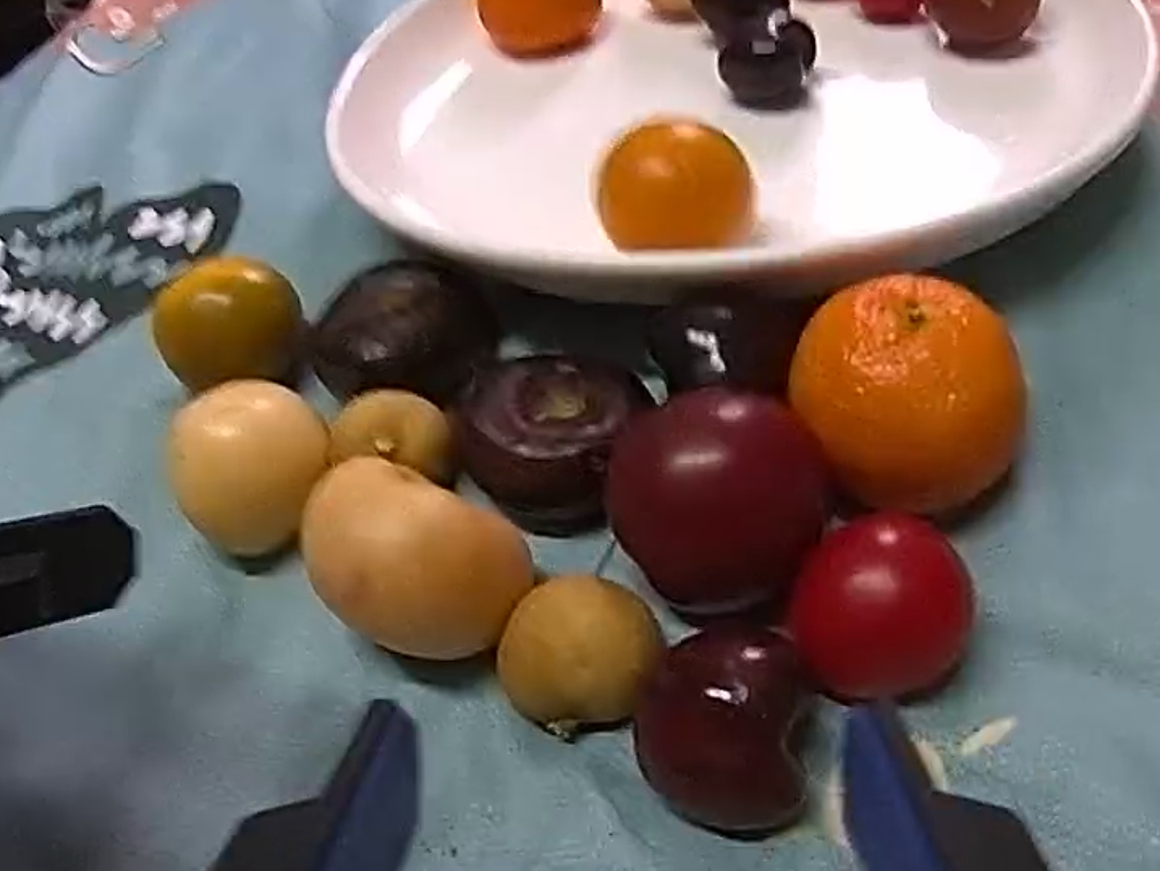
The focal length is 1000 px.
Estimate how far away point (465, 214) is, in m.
0.281
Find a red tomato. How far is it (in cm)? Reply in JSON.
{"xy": [882, 606], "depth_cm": 15.7}
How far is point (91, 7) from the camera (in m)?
0.500
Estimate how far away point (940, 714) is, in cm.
16.3
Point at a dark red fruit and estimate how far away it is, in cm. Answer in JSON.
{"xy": [720, 732], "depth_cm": 14.9}
